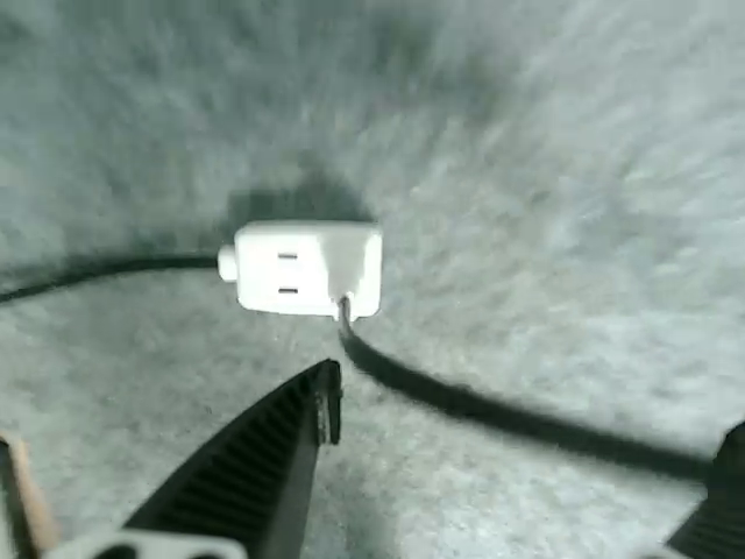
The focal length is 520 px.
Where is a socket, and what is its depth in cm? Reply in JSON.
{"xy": [304, 271], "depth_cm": 17.1}
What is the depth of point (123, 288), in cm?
19.7
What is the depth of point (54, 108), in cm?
17.7
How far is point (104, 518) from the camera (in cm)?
22.4
